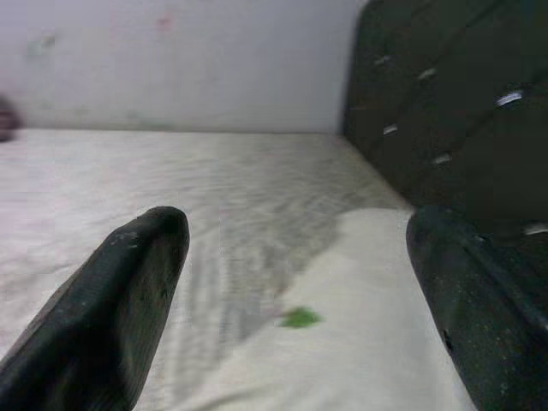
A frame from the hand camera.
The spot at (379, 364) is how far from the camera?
Around 346 mm.

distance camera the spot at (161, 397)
455 mm.

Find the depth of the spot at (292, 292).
Maybe 467 mm.

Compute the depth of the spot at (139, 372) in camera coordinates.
Close to 73 mm.

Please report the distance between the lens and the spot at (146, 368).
Looks like 78 mm.

